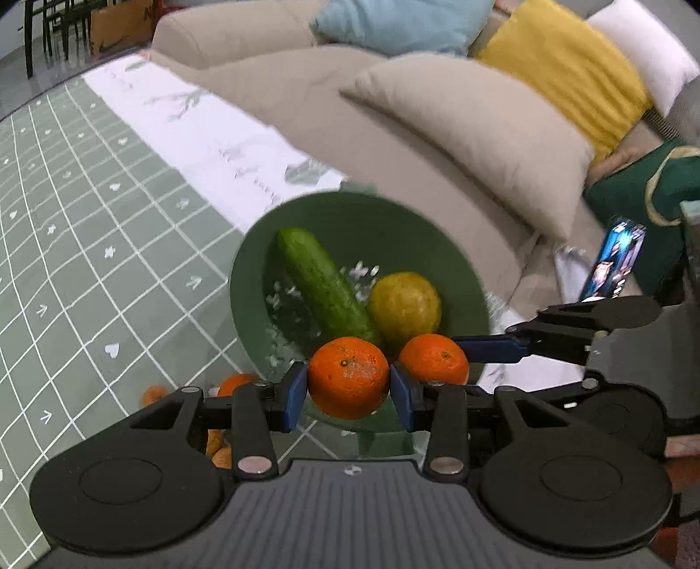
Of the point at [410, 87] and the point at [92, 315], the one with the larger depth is the point at [410, 87].
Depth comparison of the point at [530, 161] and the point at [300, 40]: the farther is the point at [300, 40].
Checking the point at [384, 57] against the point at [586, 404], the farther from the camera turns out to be the point at [384, 57].
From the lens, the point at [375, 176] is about 41.7 cm away.
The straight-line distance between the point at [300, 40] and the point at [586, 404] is 93.8 cm.
